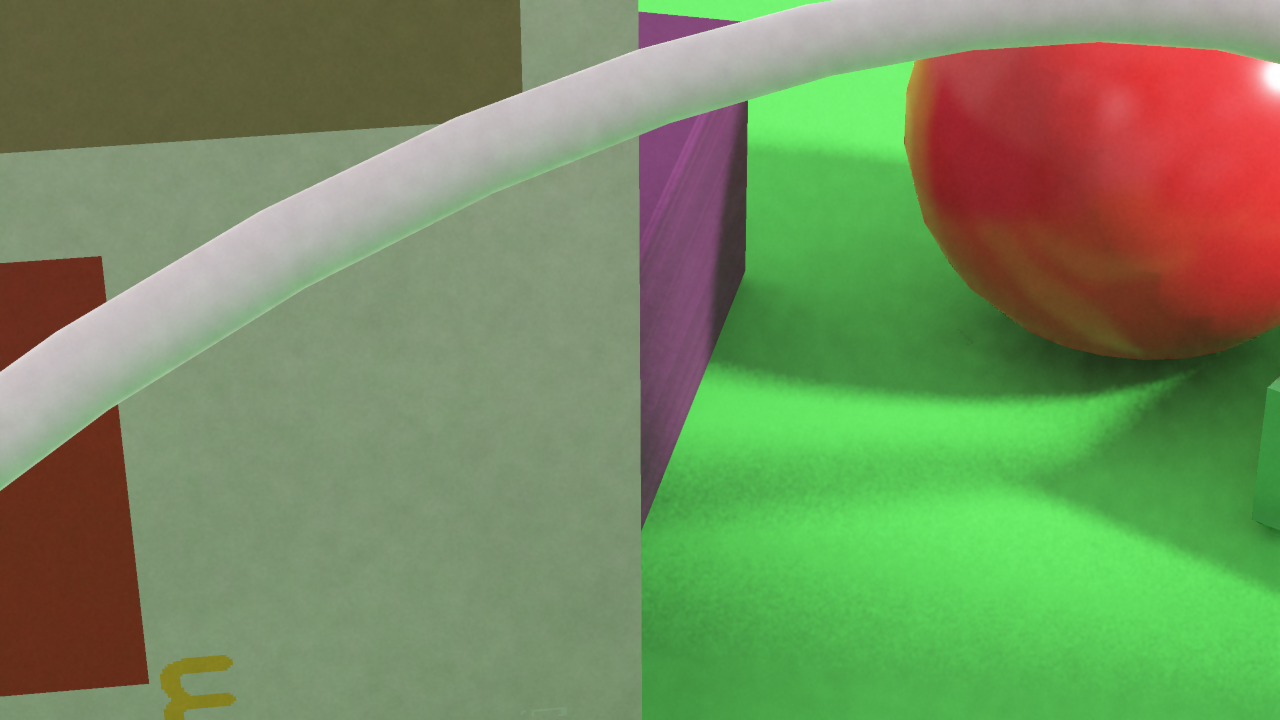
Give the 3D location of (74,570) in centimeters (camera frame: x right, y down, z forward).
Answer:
(-7.0, 2.6, 38.7)

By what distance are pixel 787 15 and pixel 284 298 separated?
71mm

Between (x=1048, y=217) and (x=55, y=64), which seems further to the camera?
(x=1048, y=217)

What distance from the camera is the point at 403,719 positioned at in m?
0.41

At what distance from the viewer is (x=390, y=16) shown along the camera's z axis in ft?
1.16

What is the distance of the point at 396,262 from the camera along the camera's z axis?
1.213 feet

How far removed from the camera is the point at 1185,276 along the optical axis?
19.26 inches

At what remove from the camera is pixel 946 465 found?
1.642 feet

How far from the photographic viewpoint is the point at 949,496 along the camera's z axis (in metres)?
0.49

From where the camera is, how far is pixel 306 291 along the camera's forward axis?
370 millimetres

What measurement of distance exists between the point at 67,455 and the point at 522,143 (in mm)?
104

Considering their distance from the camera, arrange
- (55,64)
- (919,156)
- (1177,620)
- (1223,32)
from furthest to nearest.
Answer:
(919,156)
(1177,620)
(1223,32)
(55,64)

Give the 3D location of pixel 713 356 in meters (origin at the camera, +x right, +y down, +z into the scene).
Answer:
(0.012, -0.001, 0.529)

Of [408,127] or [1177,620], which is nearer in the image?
[408,127]

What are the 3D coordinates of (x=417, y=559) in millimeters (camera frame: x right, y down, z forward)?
(-28, 25, 393)

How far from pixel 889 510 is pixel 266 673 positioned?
0.13 meters

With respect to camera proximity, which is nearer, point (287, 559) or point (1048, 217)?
point (287, 559)

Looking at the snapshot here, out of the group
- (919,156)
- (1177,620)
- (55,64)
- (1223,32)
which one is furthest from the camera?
(919,156)

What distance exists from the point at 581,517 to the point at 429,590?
22 millimetres

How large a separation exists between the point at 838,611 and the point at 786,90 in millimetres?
171

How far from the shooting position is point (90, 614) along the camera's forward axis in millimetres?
391

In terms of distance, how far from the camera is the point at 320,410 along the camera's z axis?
1.245ft
